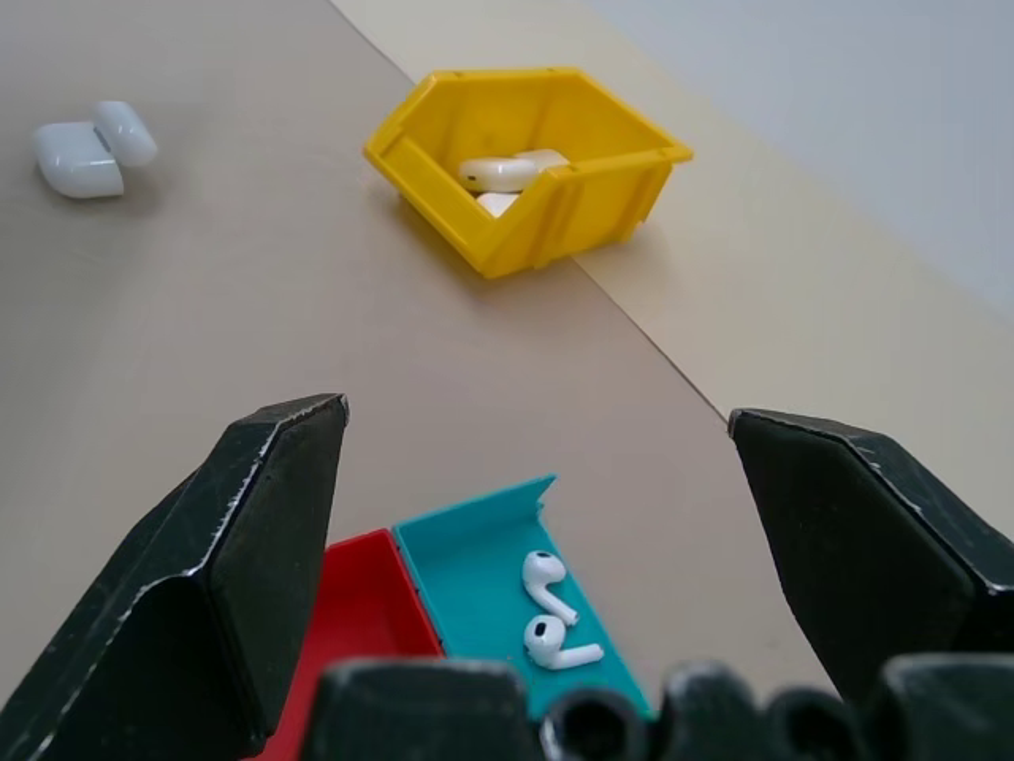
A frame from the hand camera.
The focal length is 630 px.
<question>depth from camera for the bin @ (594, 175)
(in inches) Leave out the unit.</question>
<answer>14.0</answer>
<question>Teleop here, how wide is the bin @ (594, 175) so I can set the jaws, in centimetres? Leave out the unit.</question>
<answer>15.9</answer>
